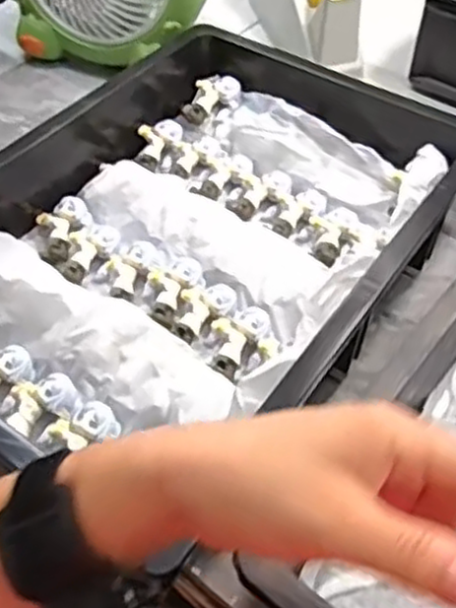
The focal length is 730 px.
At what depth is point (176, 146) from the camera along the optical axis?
0.66m

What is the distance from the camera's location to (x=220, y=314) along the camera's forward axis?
538mm

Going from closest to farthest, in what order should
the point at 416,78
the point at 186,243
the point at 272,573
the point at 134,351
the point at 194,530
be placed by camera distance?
the point at 194,530, the point at 272,573, the point at 134,351, the point at 186,243, the point at 416,78

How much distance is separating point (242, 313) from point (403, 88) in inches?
15.09

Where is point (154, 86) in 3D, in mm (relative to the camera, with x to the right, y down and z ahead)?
(-72, -212, 688)

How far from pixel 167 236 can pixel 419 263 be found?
0.20 metres

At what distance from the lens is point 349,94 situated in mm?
692

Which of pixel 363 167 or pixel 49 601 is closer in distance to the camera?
pixel 49 601

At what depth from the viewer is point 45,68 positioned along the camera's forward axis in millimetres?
789

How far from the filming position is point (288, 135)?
642 millimetres

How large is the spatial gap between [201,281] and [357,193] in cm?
16.8

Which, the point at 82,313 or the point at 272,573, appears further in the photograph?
the point at 82,313

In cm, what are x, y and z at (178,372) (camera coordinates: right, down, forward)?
(-3.4, 4.6, 51.2)

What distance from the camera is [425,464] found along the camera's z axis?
257mm

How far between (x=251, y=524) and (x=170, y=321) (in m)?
0.30

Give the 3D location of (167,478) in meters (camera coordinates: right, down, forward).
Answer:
(-0.021, 0.059, 0.261)

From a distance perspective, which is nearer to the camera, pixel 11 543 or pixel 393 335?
pixel 11 543

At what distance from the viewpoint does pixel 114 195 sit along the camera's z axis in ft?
2.03

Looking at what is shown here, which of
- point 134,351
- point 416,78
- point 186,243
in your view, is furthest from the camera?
point 416,78

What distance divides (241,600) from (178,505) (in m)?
0.21

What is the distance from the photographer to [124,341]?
51.4 cm

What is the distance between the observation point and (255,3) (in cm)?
87.1
